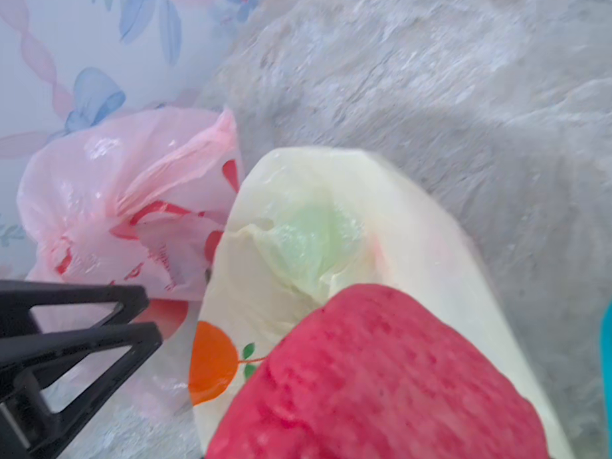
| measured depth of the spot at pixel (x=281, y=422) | 8 cm |
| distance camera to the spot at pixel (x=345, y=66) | 52 cm |
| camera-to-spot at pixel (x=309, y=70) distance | 55 cm |
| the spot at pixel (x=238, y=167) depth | 40 cm |
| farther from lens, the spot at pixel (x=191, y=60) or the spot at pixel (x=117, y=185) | The spot at pixel (x=191, y=60) |
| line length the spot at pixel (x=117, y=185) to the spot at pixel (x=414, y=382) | 34 cm |
